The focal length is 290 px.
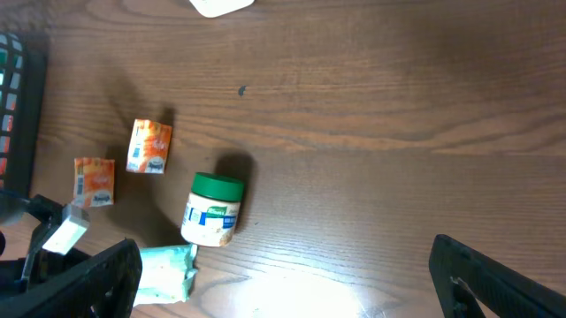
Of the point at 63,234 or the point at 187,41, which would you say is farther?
the point at 187,41

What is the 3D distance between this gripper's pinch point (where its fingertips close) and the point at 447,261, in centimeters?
5.1

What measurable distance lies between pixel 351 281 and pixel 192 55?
39.7cm

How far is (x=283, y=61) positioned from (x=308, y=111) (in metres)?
0.08

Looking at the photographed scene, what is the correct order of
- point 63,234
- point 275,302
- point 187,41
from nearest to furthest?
point 63,234 < point 275,302 < point 187,41

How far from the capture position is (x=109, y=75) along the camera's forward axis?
0.49 meters

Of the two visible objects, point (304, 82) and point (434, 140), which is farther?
point (304, 82)

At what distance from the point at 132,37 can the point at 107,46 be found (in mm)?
53

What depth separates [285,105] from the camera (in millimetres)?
398

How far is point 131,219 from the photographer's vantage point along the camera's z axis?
0.46 m

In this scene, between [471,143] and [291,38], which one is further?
[291,38]

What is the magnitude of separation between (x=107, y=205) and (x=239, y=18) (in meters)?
0.36

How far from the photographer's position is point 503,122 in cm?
32.3

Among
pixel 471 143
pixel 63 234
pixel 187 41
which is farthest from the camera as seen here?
pixel 187 41

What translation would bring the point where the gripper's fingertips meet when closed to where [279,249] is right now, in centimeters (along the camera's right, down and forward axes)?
(-0.1, 8.9, 29.1)

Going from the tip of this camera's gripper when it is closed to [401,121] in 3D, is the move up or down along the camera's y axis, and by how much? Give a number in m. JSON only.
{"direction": "up", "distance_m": 0.080}

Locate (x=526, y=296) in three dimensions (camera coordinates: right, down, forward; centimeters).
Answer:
(5.3, 3.0, 6.2)

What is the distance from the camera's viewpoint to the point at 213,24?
1.442 feet

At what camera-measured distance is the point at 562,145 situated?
0.31 meters

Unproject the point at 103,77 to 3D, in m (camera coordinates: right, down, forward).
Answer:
(-0.306, -0.139, 0.493)

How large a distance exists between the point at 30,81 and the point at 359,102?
0.57m

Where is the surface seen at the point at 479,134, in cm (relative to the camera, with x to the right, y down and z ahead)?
(23.1, -2.7, 32.9)

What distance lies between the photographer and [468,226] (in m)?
0.33

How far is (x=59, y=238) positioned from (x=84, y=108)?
286 millimetres

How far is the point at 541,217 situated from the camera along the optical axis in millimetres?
307

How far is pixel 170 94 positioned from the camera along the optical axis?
452 millimetres

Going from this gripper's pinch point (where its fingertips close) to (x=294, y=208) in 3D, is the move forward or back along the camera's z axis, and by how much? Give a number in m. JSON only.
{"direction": "forward", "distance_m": 0.289}
